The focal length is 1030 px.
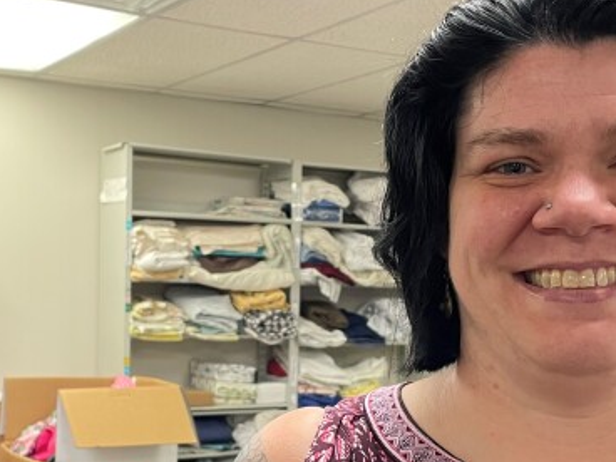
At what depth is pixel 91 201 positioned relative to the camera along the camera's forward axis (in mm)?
5052

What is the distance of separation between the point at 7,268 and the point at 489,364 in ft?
13.8

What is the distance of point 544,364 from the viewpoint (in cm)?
84

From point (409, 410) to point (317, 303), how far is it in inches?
183

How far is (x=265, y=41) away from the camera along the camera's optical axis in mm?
4111

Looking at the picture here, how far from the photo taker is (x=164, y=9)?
11.9ft

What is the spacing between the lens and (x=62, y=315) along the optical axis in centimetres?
495

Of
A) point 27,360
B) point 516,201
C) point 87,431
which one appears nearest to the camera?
point 516,201

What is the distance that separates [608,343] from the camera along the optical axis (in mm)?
831

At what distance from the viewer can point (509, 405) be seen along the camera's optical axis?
2.97 feet

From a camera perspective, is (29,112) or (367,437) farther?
(29,112)

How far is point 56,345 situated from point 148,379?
2.26 feet

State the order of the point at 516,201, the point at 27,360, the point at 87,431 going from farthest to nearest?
the point at 27,360, the point at 87,431, the point at 516,201

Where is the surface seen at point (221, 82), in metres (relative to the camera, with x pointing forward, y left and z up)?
(4.93, 0.41, 0.69)

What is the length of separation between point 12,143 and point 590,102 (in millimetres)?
4305

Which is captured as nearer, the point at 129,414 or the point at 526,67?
the point at 526,67

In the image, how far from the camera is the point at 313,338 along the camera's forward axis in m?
5.29

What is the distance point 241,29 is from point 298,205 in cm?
146

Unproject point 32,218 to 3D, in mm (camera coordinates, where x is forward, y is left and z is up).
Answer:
(4884, 1299, 55)

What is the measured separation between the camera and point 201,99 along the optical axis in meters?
5.33

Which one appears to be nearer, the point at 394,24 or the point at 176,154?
the point at 394,24

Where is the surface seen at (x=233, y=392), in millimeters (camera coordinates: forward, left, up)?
(4997, 365, -792)

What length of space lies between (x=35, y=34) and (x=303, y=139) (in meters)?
1.94
